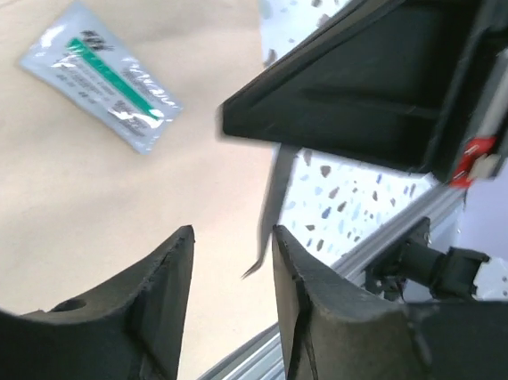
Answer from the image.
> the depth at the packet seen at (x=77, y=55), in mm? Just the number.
202
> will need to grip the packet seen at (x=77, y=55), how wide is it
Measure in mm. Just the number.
46
